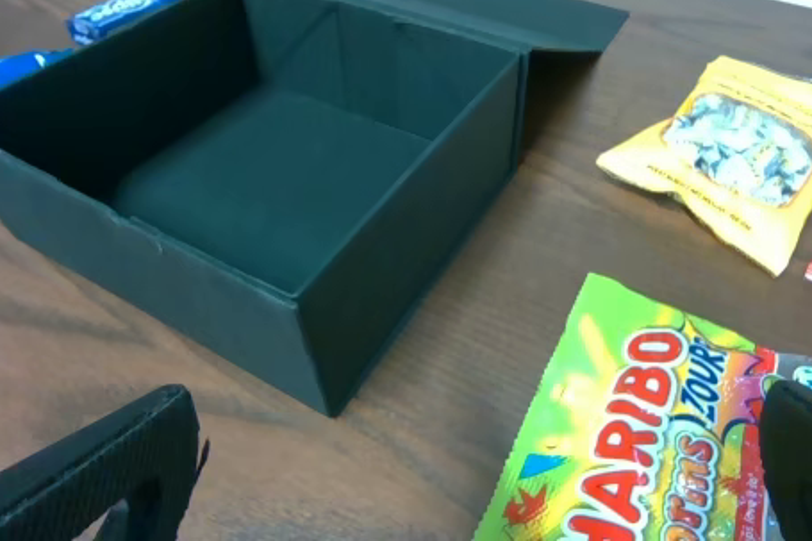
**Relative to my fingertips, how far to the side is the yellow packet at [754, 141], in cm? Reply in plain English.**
From here, 16 centimetres right.

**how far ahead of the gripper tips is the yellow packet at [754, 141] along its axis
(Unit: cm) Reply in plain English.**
25 centimetres more.

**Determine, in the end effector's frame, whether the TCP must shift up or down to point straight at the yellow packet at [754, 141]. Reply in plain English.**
Move down.

